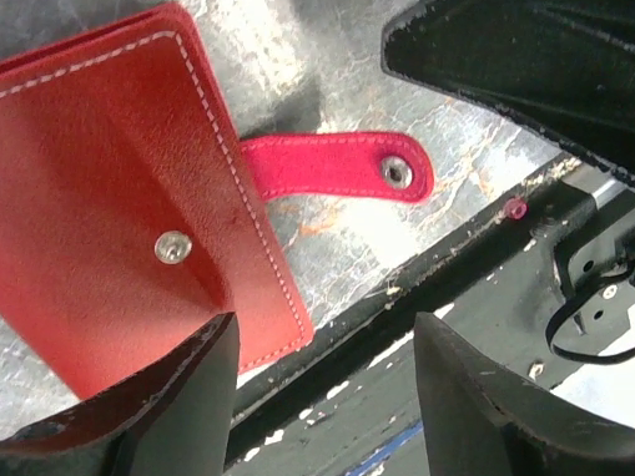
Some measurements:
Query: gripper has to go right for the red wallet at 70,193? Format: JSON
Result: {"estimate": false}
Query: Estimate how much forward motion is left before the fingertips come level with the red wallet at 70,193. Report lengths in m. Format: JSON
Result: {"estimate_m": 0.011}
